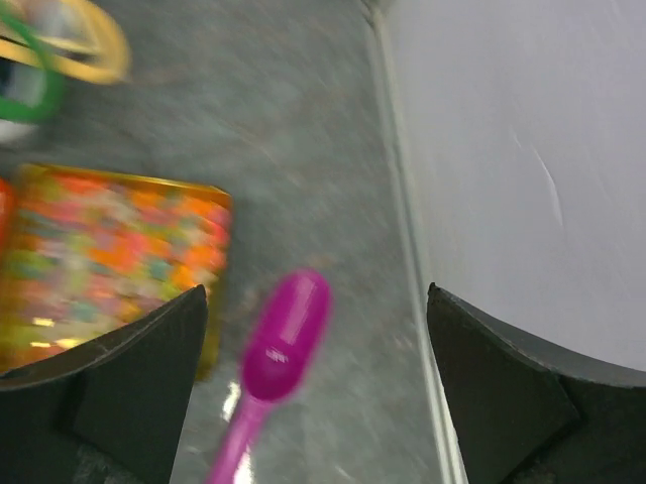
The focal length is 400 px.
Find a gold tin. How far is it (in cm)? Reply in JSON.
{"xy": [23, 294], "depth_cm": 32.6}
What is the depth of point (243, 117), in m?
0.438
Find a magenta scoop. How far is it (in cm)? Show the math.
Location: (286, 338)
Edges: (241, 369), (293, 391)
Span in pixels = √((293 - 241)² + (391 - 369)²) = 56 px
True span ≈ 5.0 cm
Distance from the camera = focal length × true span / span in pixels = 400 × 5.0 / 56 = 35.7 cm
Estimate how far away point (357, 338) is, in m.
0.415
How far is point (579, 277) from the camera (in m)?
0.288
